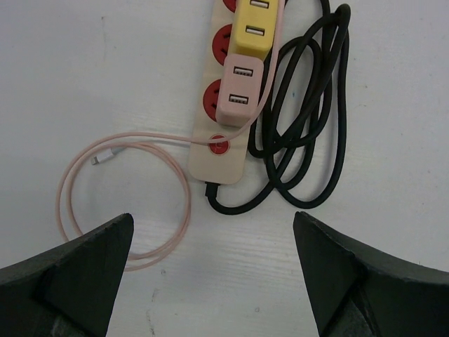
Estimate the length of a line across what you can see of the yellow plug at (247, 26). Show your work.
Real size ≈ 2.6 cm
Endpoints: (233, 24), (273, 31)
Apparent size = sqrt((273 - 233)^2 + (31 - 24)^2) = 41 px
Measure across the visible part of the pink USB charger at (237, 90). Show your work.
Real size ≈ 2.5 cm
Endpoints: (220, 87), (259, 94)
Apparent size = sqrt((259 - 220)^2 + (94 - 87)^2) = 40 px
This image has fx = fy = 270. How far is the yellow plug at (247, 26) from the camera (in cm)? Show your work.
Distance from the camera = focal length * real size / apparent size = 270 * 2.6 / 41 = 17.1 cm
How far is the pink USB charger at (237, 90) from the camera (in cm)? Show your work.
Distance from the camera = focal length * real size / apparent size = 270 * 2.5 / 40 = 16.9 cm
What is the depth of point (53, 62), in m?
0.24
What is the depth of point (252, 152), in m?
0.23
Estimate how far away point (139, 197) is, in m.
0.24
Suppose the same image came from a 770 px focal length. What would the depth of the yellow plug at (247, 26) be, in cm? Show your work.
Distance from the camera = focal length * real size / apparent size = 770 * 2.6 / 41 = 48.8 cm
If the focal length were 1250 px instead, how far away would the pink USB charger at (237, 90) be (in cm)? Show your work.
Distance from the camera = focal length * real size / apparent size = 1250 * 2.5 / 40 = 78.1 cm
